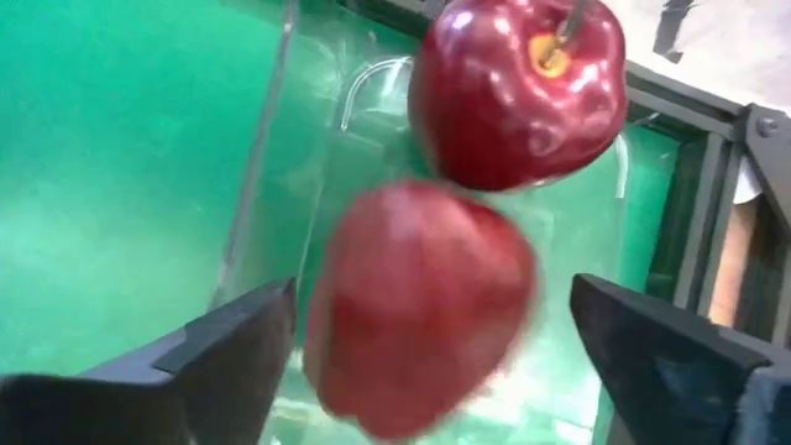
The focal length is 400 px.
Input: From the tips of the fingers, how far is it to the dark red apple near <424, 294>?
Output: About 0.7 cm.
